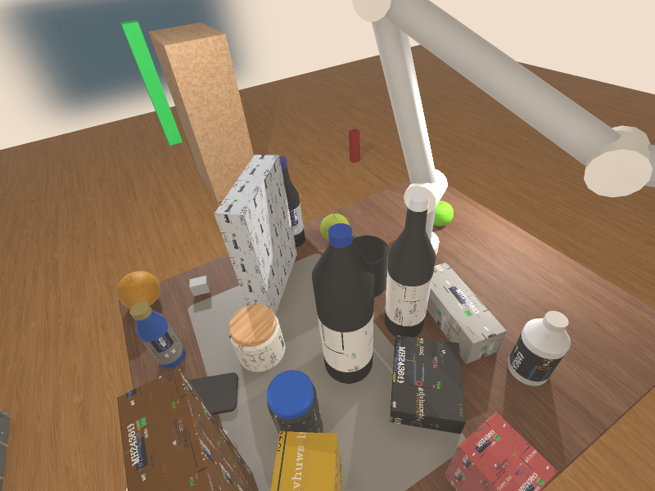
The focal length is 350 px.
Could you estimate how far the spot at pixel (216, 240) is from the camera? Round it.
238cm
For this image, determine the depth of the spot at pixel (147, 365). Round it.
67cm
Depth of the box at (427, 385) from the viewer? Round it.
56cm
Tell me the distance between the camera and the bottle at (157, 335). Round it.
60cm
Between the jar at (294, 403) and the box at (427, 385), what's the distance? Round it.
22cm
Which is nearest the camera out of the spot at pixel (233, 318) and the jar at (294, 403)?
The jar at (294, 403)
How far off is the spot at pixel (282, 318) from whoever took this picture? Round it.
73cm
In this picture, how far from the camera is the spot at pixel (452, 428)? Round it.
54cm
